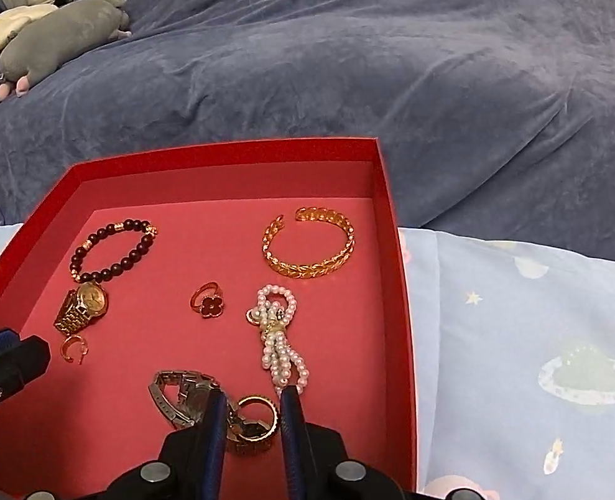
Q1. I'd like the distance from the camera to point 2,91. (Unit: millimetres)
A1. It's 763 millimetres away.

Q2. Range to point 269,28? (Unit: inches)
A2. It's about 29.3 inches away.

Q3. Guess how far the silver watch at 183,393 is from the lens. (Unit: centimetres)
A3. Approximately 16.2 centimetres.

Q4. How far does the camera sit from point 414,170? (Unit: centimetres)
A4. It's 63.9 centimetres away.

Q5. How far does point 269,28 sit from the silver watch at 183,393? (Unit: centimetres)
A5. 80.7 centimetres or so.

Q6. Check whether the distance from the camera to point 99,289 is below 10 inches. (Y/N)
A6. Y

